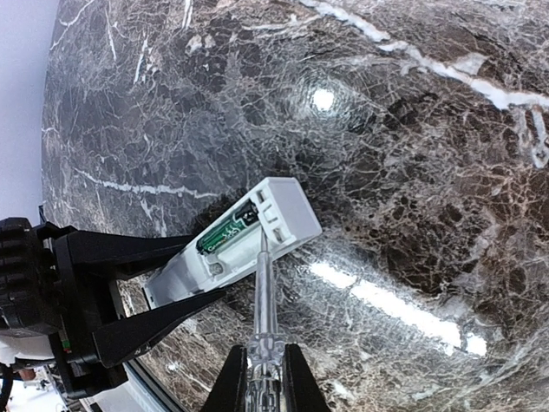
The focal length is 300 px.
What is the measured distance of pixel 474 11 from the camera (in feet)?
0.261

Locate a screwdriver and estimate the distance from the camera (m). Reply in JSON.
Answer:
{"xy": [263, 301], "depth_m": 0.102}

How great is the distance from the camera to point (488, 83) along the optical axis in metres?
0.084

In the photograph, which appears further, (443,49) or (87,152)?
(87,152)

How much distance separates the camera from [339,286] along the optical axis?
13.4cm

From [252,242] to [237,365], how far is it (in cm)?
6.8

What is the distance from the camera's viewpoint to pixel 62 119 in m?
0.352

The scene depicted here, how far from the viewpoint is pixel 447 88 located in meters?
0.094

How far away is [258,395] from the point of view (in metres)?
0.063

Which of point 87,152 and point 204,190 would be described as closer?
point 204,190

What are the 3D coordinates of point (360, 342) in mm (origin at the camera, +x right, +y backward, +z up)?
(42, -131, -66)

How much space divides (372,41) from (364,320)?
0.407 ft

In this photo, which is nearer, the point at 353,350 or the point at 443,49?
the point at 443,49

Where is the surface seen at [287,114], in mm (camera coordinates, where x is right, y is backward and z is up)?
(6, -136, 44)

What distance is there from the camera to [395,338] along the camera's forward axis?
12.0 cm

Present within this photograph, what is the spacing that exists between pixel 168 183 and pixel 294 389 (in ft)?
0.551

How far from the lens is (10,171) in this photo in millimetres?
446

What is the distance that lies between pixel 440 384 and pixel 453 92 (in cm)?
12.8
